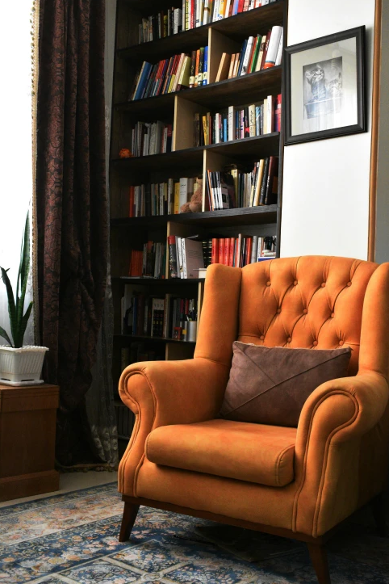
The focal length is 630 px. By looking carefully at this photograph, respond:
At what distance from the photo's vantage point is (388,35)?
2.85 m

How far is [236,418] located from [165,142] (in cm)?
201

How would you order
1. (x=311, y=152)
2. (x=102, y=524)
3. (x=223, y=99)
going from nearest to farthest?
(x=102, y=524) → (x=311, y=152) → (x=223, y=99)

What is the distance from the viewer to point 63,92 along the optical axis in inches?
128

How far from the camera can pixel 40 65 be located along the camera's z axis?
3.27 metres

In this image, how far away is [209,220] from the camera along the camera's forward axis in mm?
3548

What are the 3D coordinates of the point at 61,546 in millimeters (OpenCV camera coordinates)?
(-448, 859, 2137)

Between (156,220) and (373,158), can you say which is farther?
(156,220)

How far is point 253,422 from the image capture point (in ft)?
7.63

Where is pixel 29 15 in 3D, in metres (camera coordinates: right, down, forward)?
(-0.84, -1.41, 3.23)

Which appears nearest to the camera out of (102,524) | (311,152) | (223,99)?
(102,524)

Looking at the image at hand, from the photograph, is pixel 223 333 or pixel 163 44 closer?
pixel 223 333

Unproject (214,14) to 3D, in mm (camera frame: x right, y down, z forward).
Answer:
(110, -1540, 3508)

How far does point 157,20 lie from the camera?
387 centimetres

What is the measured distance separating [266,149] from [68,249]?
1.20 m

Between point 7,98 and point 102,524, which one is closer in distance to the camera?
point 102,524

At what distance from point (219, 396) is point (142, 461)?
474 millimetres

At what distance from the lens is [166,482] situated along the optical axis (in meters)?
2.05

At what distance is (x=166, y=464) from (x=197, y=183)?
6.50ft

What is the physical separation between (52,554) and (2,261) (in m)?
1.56

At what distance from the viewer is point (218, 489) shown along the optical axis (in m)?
1.95

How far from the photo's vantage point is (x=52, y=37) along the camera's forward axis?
3.28 metres

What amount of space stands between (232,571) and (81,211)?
2053 mm
